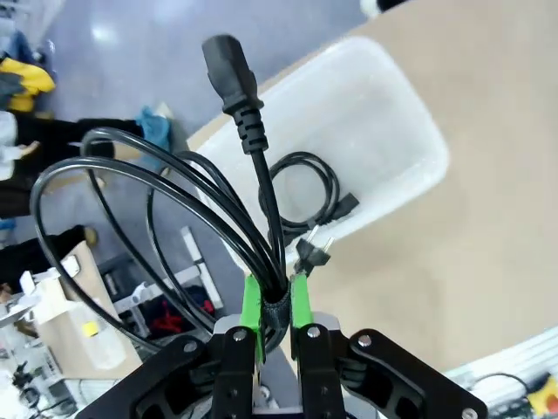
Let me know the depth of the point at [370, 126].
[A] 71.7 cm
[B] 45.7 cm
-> B
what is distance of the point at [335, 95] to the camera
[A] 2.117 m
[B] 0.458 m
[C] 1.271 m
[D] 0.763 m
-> B
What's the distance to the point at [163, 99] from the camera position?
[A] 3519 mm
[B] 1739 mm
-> B
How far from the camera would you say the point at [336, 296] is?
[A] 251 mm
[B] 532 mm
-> B
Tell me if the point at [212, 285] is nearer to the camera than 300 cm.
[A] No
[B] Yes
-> B
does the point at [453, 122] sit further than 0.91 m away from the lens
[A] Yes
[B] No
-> B
